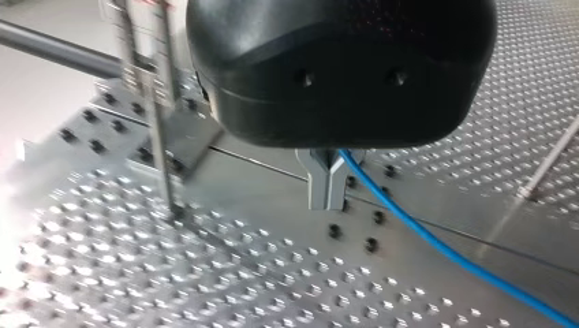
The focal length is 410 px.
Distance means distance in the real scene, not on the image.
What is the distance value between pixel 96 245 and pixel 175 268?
5.9 centimetres

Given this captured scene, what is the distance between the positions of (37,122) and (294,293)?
137.9 centimetres

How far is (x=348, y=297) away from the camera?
28.9cm

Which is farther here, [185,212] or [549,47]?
[549,47]

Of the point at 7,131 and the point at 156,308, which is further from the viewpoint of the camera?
the point at 7,131

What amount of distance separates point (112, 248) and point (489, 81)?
47.8 centimetres

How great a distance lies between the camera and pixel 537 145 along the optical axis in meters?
0.446

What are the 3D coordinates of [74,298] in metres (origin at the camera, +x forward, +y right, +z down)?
(0.264, -0.138, 0.079)

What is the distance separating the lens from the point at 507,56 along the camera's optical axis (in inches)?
23.26

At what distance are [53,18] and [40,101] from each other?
61.0 centimetres

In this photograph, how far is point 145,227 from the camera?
0.308 metres

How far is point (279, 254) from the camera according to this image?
0.306 m

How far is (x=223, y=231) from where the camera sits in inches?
12.42

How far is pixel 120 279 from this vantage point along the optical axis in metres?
0.277

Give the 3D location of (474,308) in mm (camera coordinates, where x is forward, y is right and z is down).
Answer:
(296, 129, 96)

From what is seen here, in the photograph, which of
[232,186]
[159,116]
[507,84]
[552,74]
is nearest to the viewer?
[159,116]

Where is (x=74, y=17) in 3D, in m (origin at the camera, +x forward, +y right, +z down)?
(1.849, -0.970, -0.693)

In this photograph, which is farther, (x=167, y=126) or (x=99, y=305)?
(x=167, y=126)

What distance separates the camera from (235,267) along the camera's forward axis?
0.964 ft

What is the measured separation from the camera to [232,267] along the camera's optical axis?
0.964ft

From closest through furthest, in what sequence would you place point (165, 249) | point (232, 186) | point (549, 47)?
point (165, 249) → point (232, 186) → point (549, 47)

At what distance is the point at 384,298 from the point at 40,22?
2.016 metres

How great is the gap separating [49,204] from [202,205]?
0.111 meters
